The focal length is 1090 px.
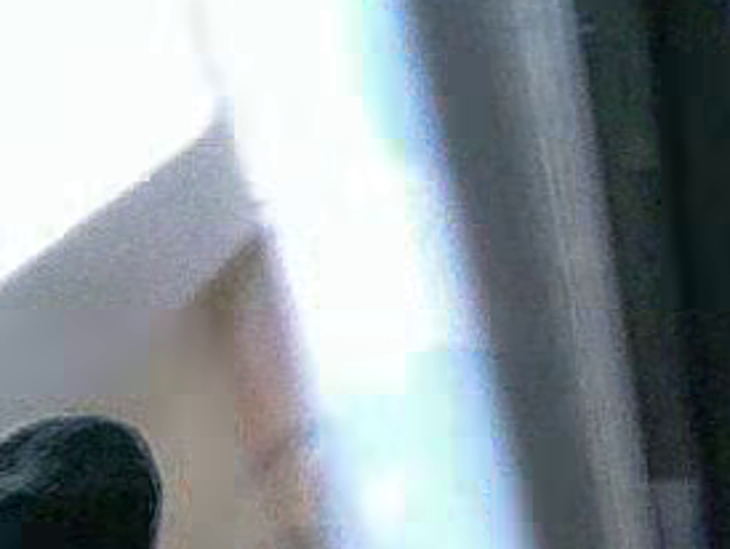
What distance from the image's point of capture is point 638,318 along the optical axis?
1.361ft

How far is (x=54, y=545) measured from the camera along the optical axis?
0.260 ft

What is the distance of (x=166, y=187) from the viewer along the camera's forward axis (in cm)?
29.3

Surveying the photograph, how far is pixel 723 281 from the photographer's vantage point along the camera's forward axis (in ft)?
1.37

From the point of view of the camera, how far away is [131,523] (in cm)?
9.8

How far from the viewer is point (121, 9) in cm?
29.9

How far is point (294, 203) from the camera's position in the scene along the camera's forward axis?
31.0 cm

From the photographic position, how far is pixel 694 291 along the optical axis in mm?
424

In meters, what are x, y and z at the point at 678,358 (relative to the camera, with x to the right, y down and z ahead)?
(0.128, 0.035, 0.438)

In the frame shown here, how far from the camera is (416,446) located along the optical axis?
1.084 feet
